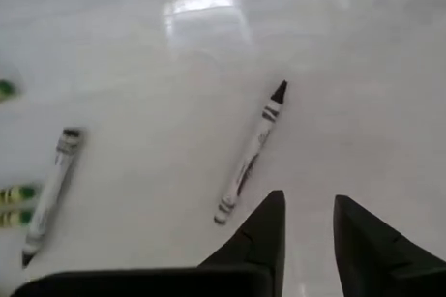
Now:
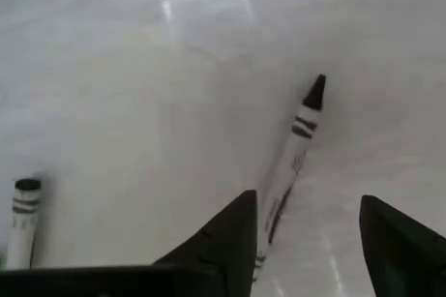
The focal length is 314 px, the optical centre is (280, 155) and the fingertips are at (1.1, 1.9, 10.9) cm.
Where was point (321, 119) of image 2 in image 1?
[283, 110]
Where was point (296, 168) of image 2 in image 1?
[262, 141]
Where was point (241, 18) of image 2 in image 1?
[236, 36]
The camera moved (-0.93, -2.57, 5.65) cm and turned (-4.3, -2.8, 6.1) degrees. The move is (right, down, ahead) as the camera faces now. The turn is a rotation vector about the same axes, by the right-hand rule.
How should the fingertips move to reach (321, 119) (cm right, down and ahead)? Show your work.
Match in image 1: (283, 110)
Lens distortion: small
Corrected for the turn = (283, 110) rotated by (4.3, 2.8, -6.1) degrees = (292, 85)
Disparity in y = 85 − 119 = -34 px
Pixels from centre = 85 − 155 = -70 px
Depth = (focal length × move down − pixels from centre × move ahead) / disparity = (314 × (-2.57) − (-70) × 5.65) / (-34) = (-806.98 − (-395.5)) / (-34) = -411.48 / (-34) = 12.1 cm
Right of the camera = (x − centre x) × depth / focal length = (321 − 280) × 12.1 / 314 = 1.6 cm
Down from the camera = (y − centre y) × depth / focal length = (119 − 155) × 12.1 / 314 = -1.4 cm
From the fingertips = (right, down, depth) − fingertips = (1.6, -1.4, 12.1) − (1.1, 1.9, 10.9) = (0.5, -3.3, 1.2) cm
Would closing now pinch that exact spot? no
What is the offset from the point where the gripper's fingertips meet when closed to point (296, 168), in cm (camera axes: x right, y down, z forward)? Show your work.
Match in image 1: (262, 141)
Lens distortion: small
Corrected for the turn = (262, 141) rotated by (4.3, 2.8, -6.1) degrees = (275, 119)
Disparity in y = 119 − 168 = -49 px
Pixels from centre = 119 − 155 = -36 px
Depth = (focal length × move down − pixels from centre × move ahead) / disparity = (314 × (-2.57) − (-36) × 5.65) / (-49) = (-806.98 − (-203.4)) / (-49) = -603.58 / (-49) = 12.3 cm
Right of the camera = (x − centre x) × depth / focal length = (296 − 280) × 12.3 / 314 = 0.6 cm
Down from the camera = (y − centre y) × depth / focal length = (168 − 155) × 12.3 / 314 = 0.5 cm
From the fingertips = (right, down, depth) − fingertips = (0.6, 0.5, 12.3) − (1.1, 1.9, 10.9) = (-0.5, -1.4, 1.4) cm
Would closing now pinch that exact spot? no
